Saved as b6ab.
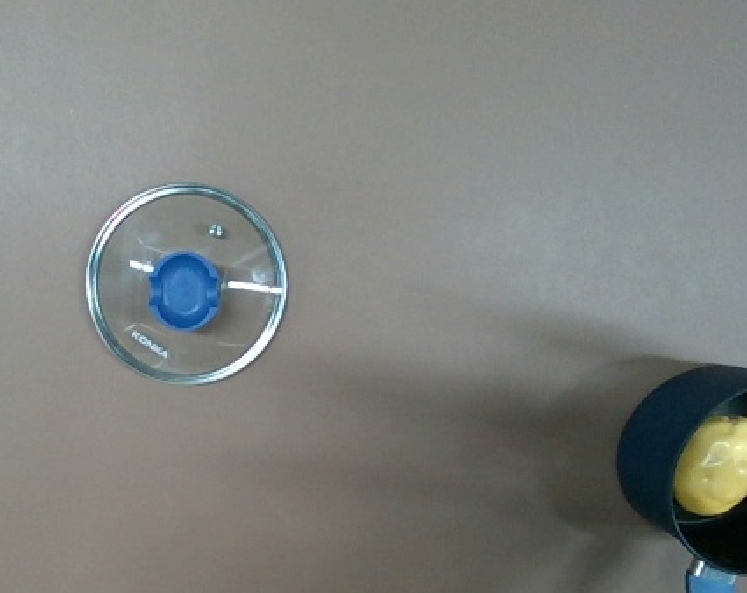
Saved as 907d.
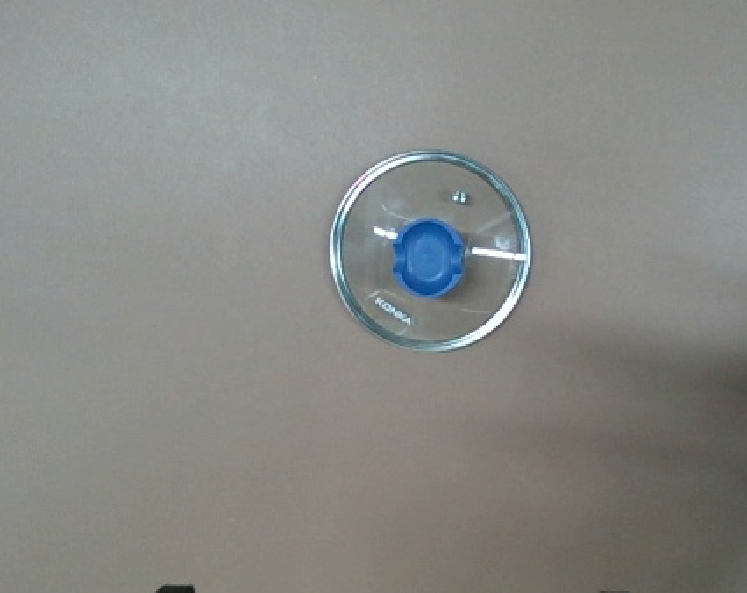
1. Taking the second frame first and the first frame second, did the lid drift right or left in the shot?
left
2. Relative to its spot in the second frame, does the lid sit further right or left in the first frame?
left
